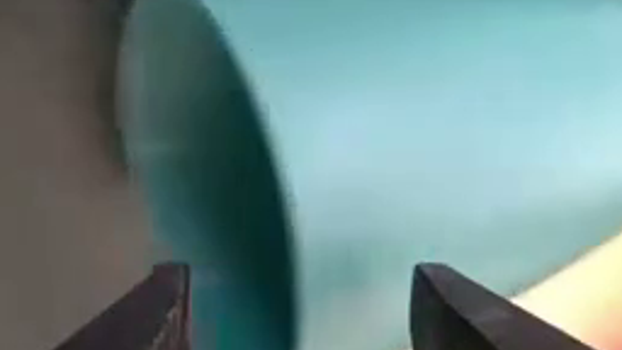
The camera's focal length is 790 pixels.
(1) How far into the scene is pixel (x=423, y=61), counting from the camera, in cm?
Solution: 13.1 centimetres
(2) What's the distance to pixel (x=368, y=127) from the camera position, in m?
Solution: 0.123 metres
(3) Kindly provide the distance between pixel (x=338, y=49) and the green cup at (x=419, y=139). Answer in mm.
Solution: 19 millimetres
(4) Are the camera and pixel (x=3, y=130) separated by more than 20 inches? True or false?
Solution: false
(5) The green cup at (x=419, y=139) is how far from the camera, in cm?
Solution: 12.7 centimetres
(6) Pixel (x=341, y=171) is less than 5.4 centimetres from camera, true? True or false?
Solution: false
